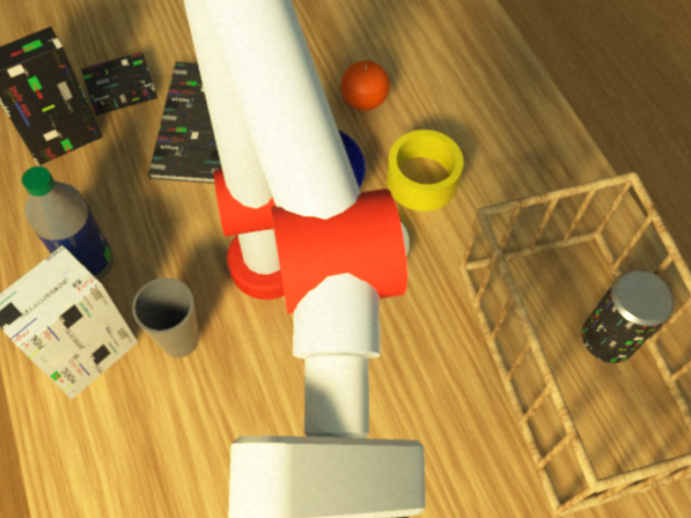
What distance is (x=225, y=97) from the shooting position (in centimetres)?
63.9

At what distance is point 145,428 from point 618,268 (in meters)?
0.601

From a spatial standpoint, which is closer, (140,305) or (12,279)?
(140,305)

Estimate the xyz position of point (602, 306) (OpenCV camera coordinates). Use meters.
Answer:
(0.284, 0.053, 0.847)

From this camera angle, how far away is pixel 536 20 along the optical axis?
2235 mm

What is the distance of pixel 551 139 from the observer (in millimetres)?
1059

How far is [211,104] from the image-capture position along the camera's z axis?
26.01 inches

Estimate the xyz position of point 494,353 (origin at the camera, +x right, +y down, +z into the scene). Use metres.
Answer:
(0.175, 0.111, 0.900)

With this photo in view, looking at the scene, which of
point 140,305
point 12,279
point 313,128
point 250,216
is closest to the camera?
point 313,128

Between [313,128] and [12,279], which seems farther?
[12,279]

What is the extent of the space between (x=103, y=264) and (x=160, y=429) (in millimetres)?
218

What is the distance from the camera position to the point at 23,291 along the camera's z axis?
764 mm

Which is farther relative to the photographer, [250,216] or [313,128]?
[250,216]

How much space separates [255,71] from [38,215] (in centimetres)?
44.7

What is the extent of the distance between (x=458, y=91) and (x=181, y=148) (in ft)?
1.312

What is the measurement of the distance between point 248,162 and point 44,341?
0.275 m

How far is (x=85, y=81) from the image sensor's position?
3.491 ft

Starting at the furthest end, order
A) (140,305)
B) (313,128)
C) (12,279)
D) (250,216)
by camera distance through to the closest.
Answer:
(12,279), (140,305), (250,216), (313,128)

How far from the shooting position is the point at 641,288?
0.818 metres

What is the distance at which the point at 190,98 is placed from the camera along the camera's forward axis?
1.072 m

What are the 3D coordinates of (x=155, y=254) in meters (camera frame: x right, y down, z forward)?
(-0.241, -0.005, 0.969)

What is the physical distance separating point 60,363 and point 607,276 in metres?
0.654

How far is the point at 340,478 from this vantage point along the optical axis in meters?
0.445
